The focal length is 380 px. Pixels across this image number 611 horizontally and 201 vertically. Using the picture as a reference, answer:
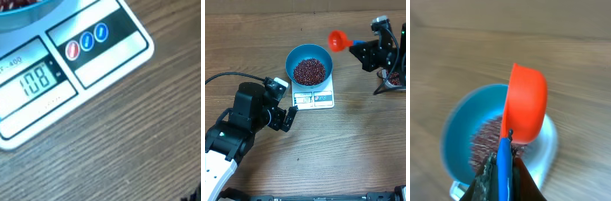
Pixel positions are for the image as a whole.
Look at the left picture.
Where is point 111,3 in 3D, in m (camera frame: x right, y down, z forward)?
(0.008, -0.081, 0.318)

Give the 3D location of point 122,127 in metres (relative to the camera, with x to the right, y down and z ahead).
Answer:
(0.015, 0.021, 0.314)

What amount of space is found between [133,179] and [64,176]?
0.05 meters

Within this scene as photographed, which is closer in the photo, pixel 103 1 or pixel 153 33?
pixel 103 1

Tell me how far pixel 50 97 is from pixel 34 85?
1.5 cm

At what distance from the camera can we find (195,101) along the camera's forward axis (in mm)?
335

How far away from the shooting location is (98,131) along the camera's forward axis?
0.31m

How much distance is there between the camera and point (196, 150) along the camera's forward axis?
32.4 centimetres

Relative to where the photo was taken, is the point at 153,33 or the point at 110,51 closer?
the point at 110,51

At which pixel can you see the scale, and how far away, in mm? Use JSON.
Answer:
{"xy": [39, 84], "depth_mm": 288}

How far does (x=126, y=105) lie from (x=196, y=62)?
0.07 meters

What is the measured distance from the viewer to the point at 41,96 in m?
0.29

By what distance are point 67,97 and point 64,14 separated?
0.222ft

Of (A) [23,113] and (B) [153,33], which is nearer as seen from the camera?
(A) [23,113]

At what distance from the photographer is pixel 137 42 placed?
0.32 m

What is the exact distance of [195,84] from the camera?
34.0 centimetres

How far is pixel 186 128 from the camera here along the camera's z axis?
1.071 ft

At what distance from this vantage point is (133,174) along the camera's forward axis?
30.6cm
